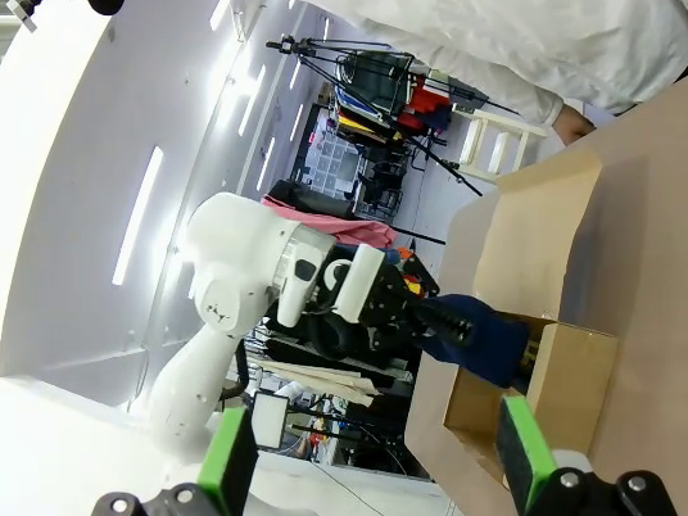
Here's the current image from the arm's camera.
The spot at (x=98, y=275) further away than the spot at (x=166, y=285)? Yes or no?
No.
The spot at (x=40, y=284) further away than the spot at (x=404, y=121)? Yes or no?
No.
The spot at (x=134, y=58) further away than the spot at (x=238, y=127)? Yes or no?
No.
